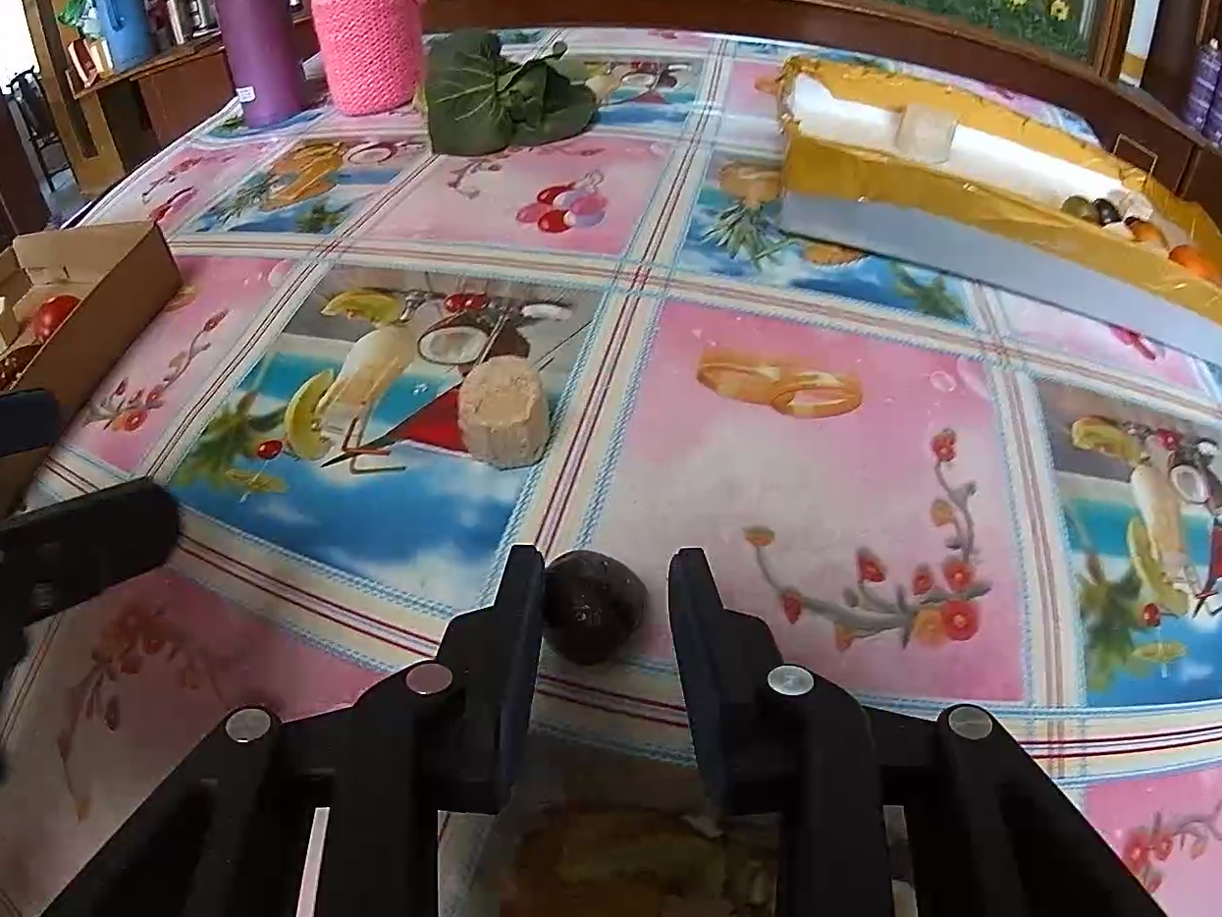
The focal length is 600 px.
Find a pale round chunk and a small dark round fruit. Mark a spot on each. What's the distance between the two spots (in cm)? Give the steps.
Pale round chunk: pixel (503, 410), depth ≈ 15.7 cm
Small dark round fruit: pixel (596, 605), depth ≈ 12.6 cm
Difference across the image ≈ 4.9 cm
Depth difference = 15.7 − 12.6 = 3.1 cm
Distance = √(difference across the image² + depth difference²) = √(4.9² + 3.1²) = 5.8 cm
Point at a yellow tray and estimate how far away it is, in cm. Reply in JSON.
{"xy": [952, 189], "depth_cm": 19.7}
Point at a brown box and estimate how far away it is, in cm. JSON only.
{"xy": [118, 278], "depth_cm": 20.4}
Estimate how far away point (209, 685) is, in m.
0.12
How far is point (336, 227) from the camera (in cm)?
27.1
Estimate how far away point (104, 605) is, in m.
0.13
